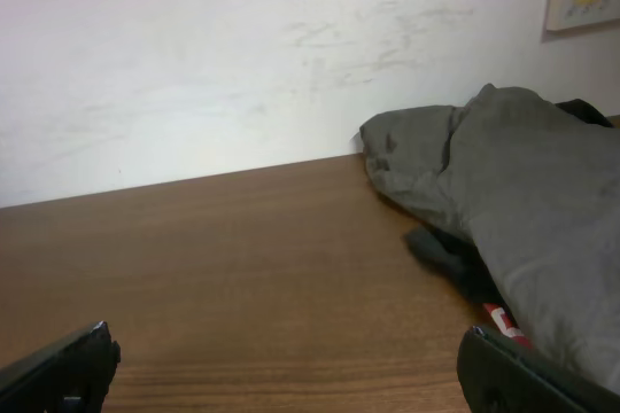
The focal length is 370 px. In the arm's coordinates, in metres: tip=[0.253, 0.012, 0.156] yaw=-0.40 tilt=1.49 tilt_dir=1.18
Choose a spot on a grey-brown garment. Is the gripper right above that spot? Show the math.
Grey-brown garment: at (531, 181)
Where the gripper would land: below the image
Offset right in the image ≈ 0.216 m
Offset up in the image ≈ 0.255 m
Image right, in the arm's axes = (cos(yaw), sin(yaw)) = (cos(-0.40), sin(-0.40)) = (0.921, -0.389)
Image up, in the arm's axes = (-sin(yaw), cos(yaw)) = (0.389, 0.921)
Move = offset right · image right + offset up · image up = 0.216 · (0.921, -0.389) + 0.255 · (0.389, 0.921) = (0.298, 0.151) m
Goal = tip + move = (0.253, 0.012) + (0.298, 0.151) = (0.551, 0.163) m
Length of the move = √(0.298² + 0.151²) = 0.334 m
Lined up (within 0.02 m)? 0.334 ≥ 0.02, so no
